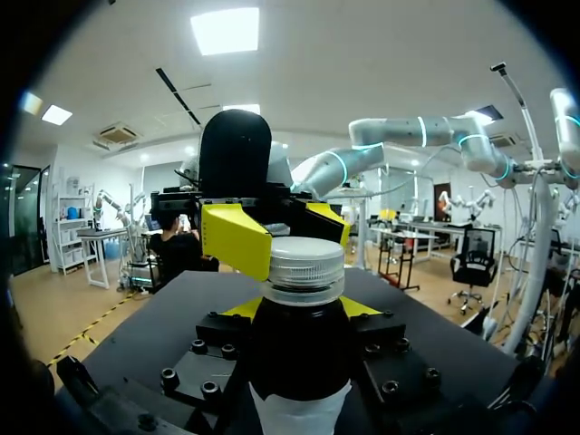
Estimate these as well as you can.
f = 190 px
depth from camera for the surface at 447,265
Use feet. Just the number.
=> 11.1
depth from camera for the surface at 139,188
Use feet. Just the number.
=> 13.3
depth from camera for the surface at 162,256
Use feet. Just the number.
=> 4.1
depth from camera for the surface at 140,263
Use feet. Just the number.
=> 6.1
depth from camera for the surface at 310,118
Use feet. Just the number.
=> 9.6
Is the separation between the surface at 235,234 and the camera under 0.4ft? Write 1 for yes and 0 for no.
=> 1
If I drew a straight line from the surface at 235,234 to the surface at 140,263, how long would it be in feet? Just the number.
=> 9.0
